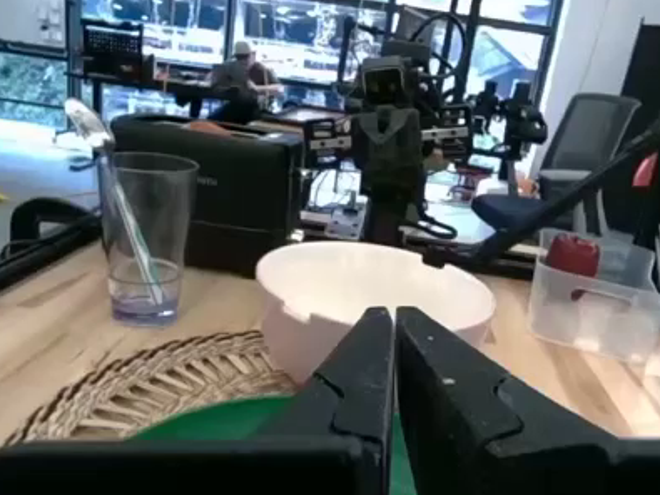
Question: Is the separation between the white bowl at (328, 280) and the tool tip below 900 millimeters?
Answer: yes

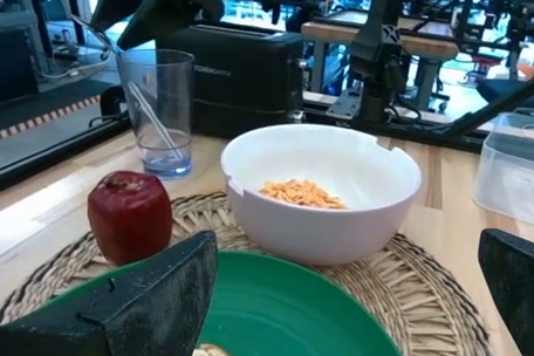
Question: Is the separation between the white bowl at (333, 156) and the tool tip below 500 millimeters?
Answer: yes

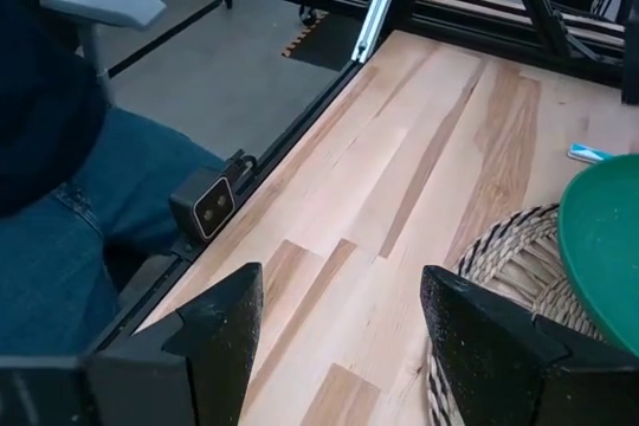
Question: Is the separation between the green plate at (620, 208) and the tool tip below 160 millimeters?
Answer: no

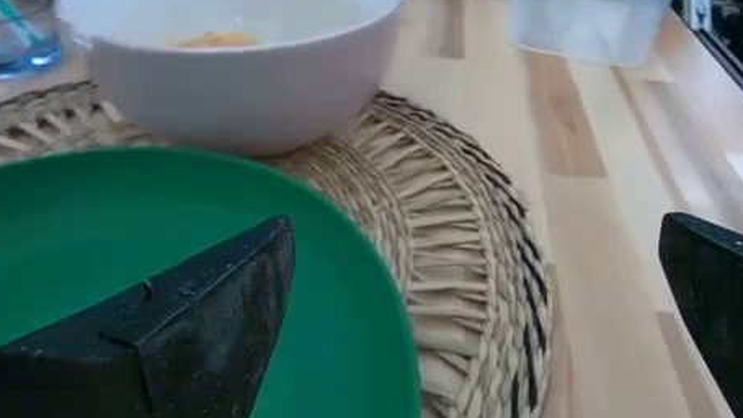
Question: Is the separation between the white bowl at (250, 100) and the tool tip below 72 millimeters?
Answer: no

